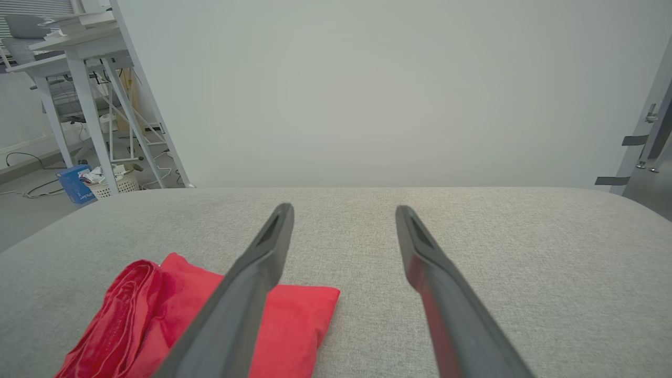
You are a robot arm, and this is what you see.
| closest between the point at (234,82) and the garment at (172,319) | the garment at (172,319) |
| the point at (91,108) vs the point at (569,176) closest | the point at (569,176) |
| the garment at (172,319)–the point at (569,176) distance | 757 mm |
